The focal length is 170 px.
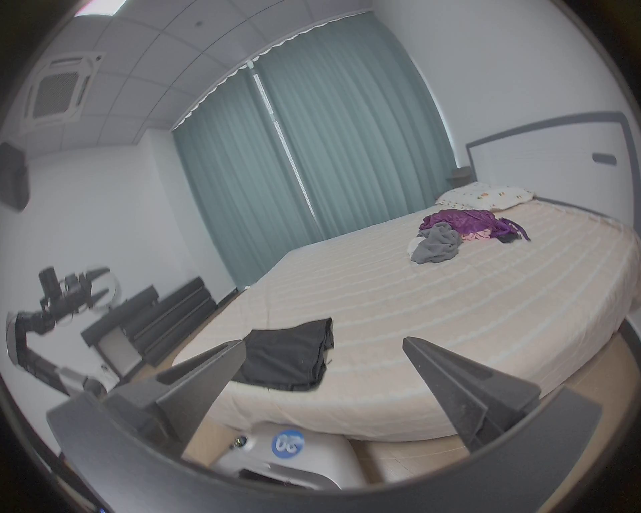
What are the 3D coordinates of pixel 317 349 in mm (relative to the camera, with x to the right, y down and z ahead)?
(-7, 238, 409)

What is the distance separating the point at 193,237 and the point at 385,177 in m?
2.53

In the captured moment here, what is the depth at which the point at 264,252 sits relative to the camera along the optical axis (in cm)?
225.5

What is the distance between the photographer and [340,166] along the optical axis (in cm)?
165.8

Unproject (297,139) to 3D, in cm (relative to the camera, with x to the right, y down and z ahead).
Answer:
(-23.7, -124.9, 162.0)

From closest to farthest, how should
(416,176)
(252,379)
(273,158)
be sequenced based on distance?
(252,379)
(416,176)
(273,158)

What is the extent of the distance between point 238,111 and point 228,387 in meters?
2.58

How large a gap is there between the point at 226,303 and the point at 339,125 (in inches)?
105.23

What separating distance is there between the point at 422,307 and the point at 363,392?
268mm

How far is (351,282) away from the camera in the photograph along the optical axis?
697 millimetres

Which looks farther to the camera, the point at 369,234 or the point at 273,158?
the point at 273,158

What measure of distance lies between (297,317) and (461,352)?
1.654 ft

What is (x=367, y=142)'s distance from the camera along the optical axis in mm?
1509

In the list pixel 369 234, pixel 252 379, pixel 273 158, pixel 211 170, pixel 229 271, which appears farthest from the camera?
pixel 229 271

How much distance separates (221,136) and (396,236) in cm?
237.2

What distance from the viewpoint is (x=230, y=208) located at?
2.12 m

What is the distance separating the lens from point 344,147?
5.156 ft

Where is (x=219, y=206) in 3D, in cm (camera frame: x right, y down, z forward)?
(-140.6, -69.7, 214.5)

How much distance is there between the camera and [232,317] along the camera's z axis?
0.79 metres

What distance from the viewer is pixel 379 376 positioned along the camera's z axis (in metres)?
0.29

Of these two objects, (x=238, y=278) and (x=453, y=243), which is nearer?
(x=453, y=243)

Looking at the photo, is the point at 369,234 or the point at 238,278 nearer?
the point at 369,234

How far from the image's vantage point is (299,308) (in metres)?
0.66
